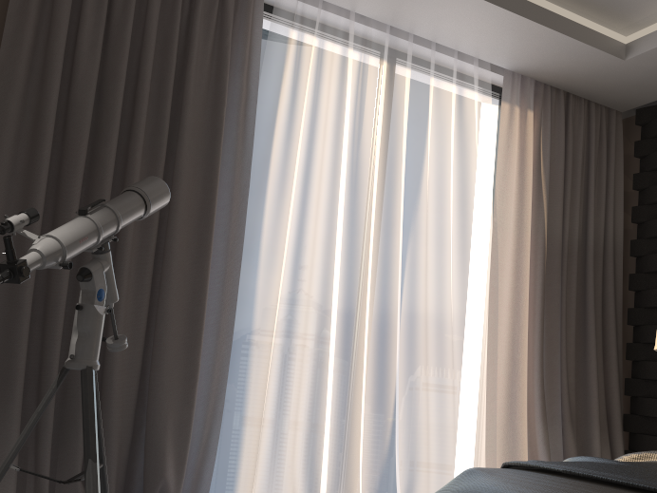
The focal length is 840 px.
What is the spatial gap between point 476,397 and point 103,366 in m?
1.96

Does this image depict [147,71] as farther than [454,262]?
No

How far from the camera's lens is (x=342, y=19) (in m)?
4.02

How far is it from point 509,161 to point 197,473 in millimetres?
2298

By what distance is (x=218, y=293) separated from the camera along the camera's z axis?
3.49 metres

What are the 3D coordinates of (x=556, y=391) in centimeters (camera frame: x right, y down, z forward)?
(122, 78, 442)

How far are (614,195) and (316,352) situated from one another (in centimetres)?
223

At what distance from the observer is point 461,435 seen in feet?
14.0

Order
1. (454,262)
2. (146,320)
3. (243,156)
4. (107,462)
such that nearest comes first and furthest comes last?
(107,462) < (146,320) < (243,156) < (454,262)

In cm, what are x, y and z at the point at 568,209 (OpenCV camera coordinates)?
(136, -21, 465)

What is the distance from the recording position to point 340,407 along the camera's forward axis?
3.89 m

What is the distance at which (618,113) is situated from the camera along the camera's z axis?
16.4 feet

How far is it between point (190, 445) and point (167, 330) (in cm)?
49

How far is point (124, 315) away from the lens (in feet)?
10.6

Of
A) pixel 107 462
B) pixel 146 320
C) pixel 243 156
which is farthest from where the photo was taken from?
pixel 243 156

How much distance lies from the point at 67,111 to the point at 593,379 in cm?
301

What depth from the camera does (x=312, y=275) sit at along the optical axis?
12.6 feet

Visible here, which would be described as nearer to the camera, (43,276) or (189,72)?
(43,276)

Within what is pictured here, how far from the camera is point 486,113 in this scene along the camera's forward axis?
447 cm

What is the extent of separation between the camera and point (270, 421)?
3.73 metres

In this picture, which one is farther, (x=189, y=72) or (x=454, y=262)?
(x=454, y=262)

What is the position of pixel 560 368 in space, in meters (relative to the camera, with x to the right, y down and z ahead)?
(1.26, 0.66, 4.48)

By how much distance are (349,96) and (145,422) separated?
1729mm
